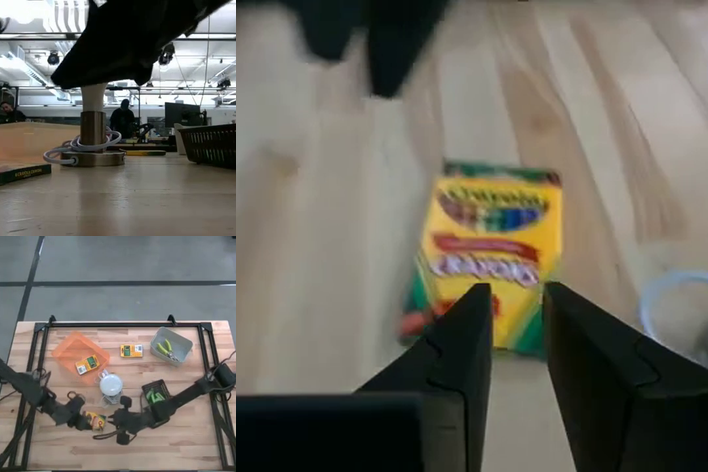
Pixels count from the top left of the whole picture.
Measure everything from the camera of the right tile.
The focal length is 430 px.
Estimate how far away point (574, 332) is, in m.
0.081
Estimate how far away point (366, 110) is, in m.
0.291
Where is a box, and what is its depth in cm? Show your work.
Pixel: (486, 256)
Edge pixels: (421, 241), (558, 265)
Span in the image = sqrt((558 - 421)^2 + (265 - 241)^2) = 139 px
True span: about 6.8 cm
Distance = focal length * true span / span in the image = 430 * 6.8 / 139 = 21.0 cm
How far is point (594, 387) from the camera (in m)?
0.073
